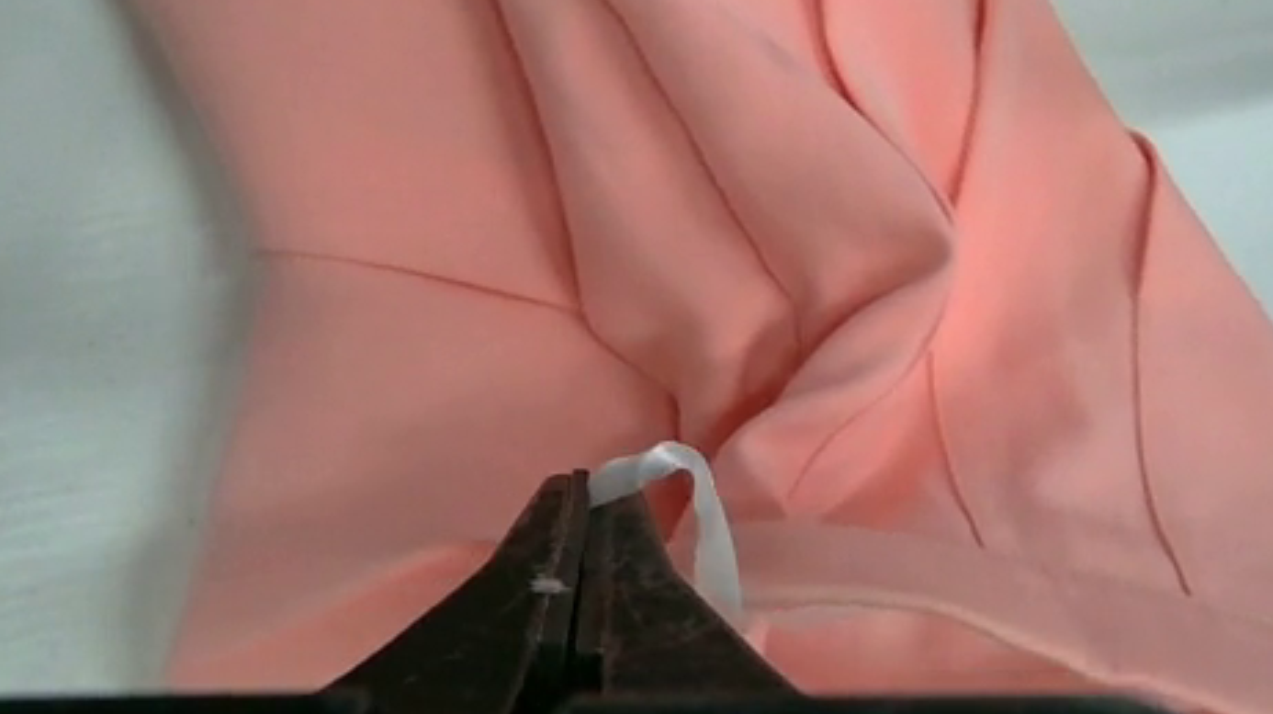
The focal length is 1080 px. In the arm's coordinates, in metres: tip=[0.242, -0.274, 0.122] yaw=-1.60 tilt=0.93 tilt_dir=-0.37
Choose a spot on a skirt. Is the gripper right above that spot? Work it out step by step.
Skirt: pixel (792, 119)
Where the gripper would land: (429, 439)
Error right in the picture ≈ 0.065 m
Error up in the picture ≈ 0.067 m
Picture right, in the arm's axes = (cos(yaw), sin(yaw)) = (cos(-1.60), sin(-1.60)) = (-0.029, -1.000)
Picture up, in the arm's axes = (-sin(yaw), cos(yaw)) = (1.000, -0.029)
Move = error right × picture right + error up × picture up = 0.065 × (-0.029, -1.000) + 0.067 × (1.000, -0.029) = (0.065, -0.067) m
Target = tip + move = (0.242, -0.274) + (0.065, -0.067) = (0.307, -0.341) m
Length of the move = √(0.065² + (-0.067)²) = 0.093 m
Lined up (within 0.02 m)? 0.093 ≥ 0.02, so no
